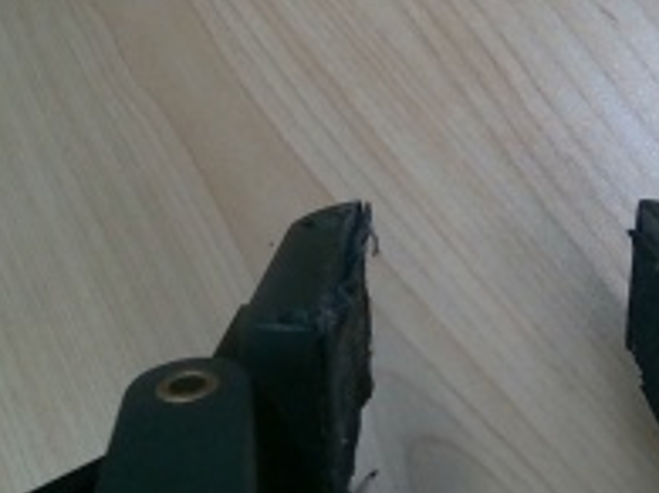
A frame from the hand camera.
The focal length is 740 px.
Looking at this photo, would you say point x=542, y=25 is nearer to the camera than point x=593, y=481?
No

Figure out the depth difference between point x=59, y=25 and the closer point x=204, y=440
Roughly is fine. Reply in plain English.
6 inches behind.

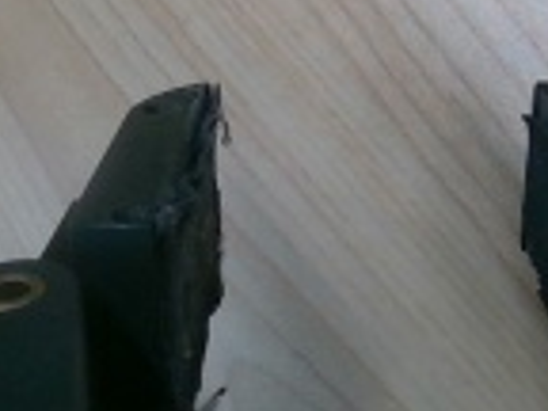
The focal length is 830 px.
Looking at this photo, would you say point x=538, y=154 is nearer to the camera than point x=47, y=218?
Yes

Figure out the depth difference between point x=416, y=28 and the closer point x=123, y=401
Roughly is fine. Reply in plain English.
2 inches behind.

